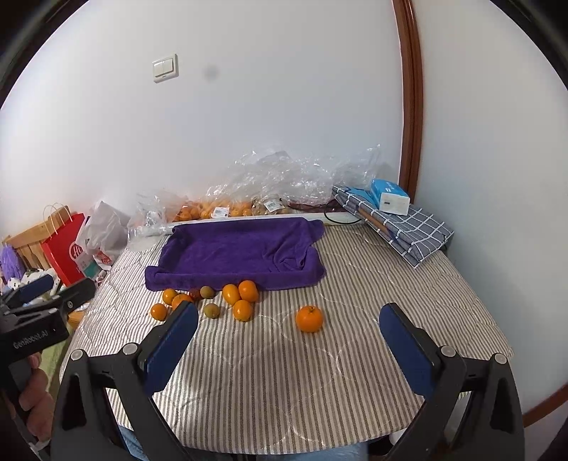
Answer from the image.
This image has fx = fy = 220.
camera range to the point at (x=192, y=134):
59 centimeters
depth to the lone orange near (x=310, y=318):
31 centimeters
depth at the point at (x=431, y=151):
55 centimeters
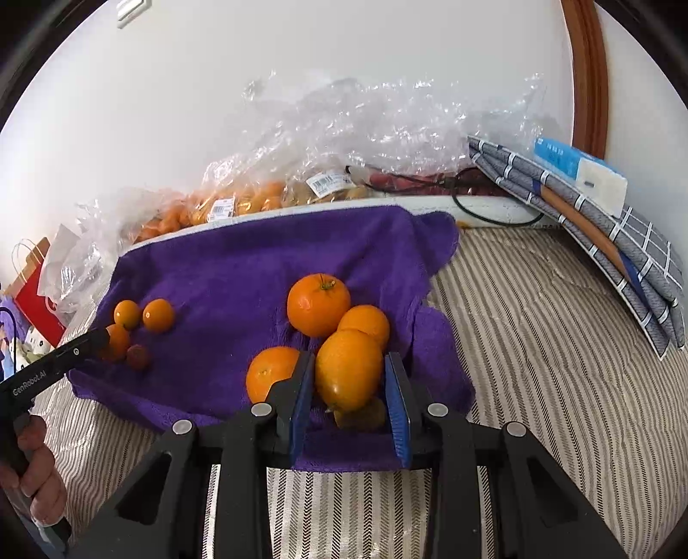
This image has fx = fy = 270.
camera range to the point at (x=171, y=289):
25 centimeters
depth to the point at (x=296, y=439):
7 centimeters
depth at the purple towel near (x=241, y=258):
27 centimeters
